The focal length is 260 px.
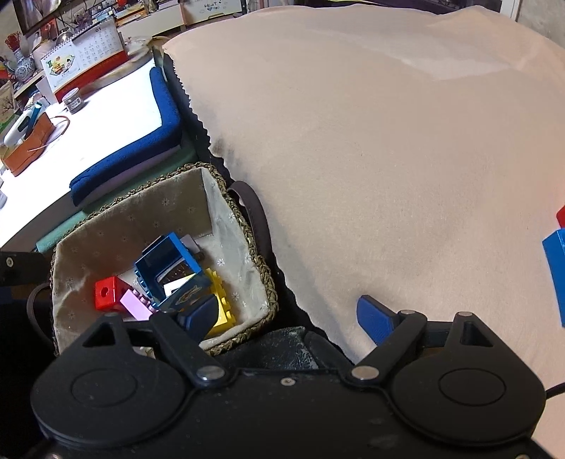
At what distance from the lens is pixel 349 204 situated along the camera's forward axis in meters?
0.166

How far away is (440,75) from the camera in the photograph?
23.0 cm

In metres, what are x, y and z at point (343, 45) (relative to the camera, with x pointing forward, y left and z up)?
(0.296, -0.076, 0.263)

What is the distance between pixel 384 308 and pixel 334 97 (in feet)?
0.624

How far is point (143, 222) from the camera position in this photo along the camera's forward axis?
27.0 cm

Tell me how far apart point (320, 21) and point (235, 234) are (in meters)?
0.480

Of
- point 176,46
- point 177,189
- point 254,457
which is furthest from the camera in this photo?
point 176,46

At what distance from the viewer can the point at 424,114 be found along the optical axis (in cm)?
19.1

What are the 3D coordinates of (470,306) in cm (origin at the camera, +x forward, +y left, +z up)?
(11.8, -10.2, -4.1)

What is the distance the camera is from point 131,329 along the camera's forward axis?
0.074 m

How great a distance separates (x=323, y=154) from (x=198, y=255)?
0.190 metres

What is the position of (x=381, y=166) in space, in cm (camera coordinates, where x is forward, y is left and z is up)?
(17.0, -6.3, 4.5)

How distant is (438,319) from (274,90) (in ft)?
0.793

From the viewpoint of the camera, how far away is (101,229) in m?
0.246

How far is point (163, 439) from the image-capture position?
0.033m

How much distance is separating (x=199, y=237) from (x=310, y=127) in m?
0.195

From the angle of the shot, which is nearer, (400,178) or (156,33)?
(400,178)

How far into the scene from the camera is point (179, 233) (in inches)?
11.78

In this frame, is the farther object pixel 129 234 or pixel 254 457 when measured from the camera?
pixel 129 234

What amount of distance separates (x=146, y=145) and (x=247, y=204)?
25.0 cm

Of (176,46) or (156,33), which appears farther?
(156,33)

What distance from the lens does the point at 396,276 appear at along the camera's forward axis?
0.141 metres

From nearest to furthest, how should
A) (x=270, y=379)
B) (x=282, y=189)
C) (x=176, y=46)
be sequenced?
1. (x=270, y=379)
2. (x=282, y=189)
3. (x=176, y=46)
